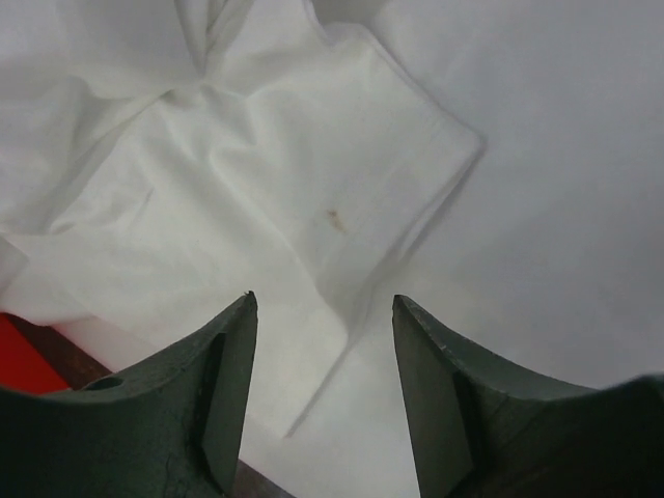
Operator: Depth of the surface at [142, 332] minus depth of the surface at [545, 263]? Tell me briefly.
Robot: The surface at [142, 332] is farther by 6cm.
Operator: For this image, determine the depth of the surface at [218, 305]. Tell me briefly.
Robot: Roughly 22cm from the viewpoint.
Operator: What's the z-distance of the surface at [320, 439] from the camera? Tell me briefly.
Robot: I'd say 22cm.
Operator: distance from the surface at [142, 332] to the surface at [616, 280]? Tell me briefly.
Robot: That's roughly 24cm.
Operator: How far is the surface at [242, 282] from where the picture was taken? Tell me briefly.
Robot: 21cm from the camera.
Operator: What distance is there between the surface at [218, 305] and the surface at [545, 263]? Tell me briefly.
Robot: Just about 16cm.
